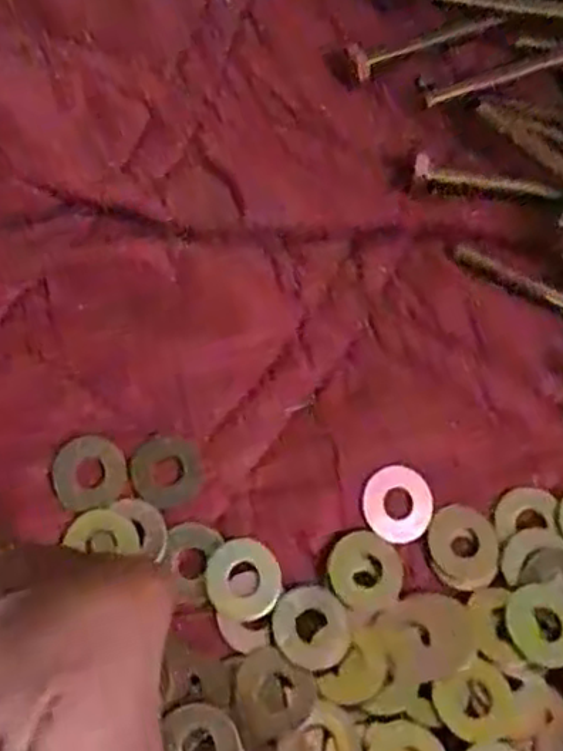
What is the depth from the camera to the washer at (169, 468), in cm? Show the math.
Edge pixels: (165, 436), (165, 510)
Real span across the line of sight ≈ 2.5 cm
Span in pixels = 510 - 436 = 74 px
Focal length ≈ 820 px
Distance = focal length · real span / span in pixels = 820 · 2.5 / 74 = 27.7 cm
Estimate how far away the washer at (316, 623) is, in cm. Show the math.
Edge pixels: (315, 584), (315, 673)
Real span across the line of sight ≈ 2.8 cm
Span in pixels = 673 - 584 = 89 px
Distance = focal length · real span / span in pixels = 820 · 2.8 / 89 = 25.8 cm
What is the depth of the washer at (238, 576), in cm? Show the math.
Edge pixels: (246, 538), (246, 625)
Real span across the line of sight ≈ 2.8 cm
Span in pixels = 625 - 538 = 87 px
Distance = focal length · real span / span in pixels = 820 · 2.8 / 87 = 26.4 cm
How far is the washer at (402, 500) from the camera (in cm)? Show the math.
Edge pixels: (397, 464), (397, 546)
Real span across the line of sight ≈ 2.8 cm
Span in pixels = 546 - 464 = 82 px
Distance = focal length · real span / span in pixels = 820 · 2.8 / 82 = 28.0 cm
